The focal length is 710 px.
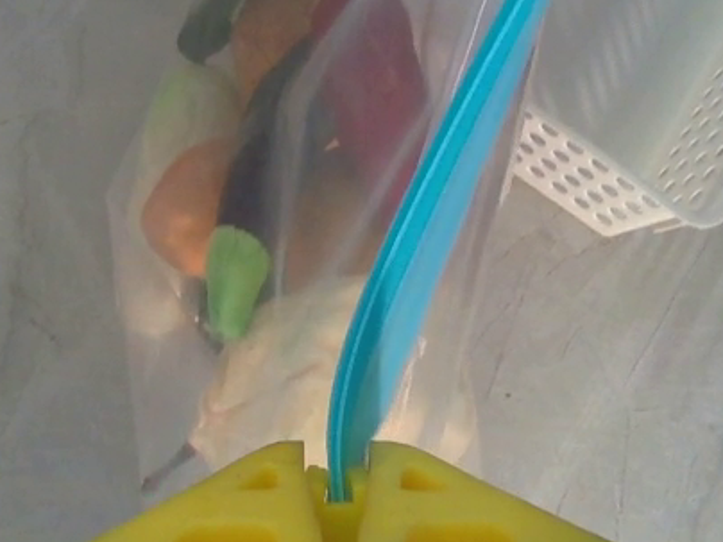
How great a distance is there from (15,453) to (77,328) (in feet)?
0.212

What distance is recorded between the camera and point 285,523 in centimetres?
7.3

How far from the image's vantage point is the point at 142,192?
1.181 ft

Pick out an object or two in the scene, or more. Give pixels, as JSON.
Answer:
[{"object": "blue strip", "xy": [462, 151]}, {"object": "food", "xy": [292, 133]}]

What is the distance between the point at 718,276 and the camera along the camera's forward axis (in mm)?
412

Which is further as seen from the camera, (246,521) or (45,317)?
(45,317)

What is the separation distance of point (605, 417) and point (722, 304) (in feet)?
0.323

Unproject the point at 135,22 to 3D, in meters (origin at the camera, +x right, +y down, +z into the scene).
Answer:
(-0.125, -0.137, 0.375)

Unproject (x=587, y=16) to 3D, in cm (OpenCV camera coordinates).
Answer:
(13.8, -15.5, 42.3)

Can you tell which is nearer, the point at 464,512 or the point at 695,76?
the point at 464,512

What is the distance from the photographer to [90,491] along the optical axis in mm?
337

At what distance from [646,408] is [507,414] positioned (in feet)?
0.262

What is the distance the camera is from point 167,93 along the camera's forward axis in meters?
0.366

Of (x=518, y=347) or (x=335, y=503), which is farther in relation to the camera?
(x=518, y=347)

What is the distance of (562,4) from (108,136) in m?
0.279

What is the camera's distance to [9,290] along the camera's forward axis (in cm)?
34.3

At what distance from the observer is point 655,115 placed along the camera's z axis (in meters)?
0.419

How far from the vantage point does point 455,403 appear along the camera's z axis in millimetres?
372
